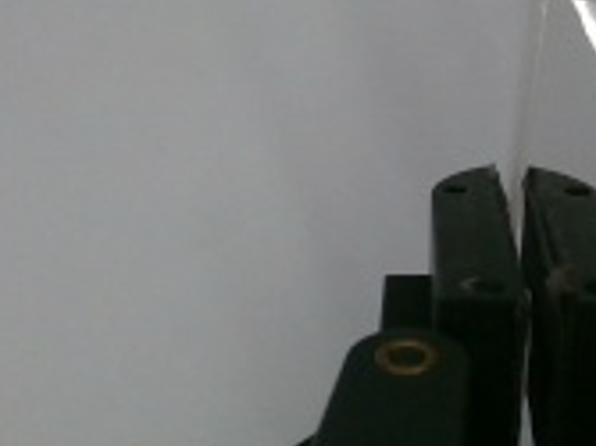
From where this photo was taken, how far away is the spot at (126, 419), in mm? About 136 mm.
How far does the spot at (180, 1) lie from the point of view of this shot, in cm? About 16.5 cm.
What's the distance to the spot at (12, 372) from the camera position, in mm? Its depth is about 140 mm.
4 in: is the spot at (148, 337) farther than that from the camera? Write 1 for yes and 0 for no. 1
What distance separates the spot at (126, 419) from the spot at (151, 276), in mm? Just about 25 mm.
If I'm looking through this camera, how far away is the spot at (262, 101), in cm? That's 15.6 cm.
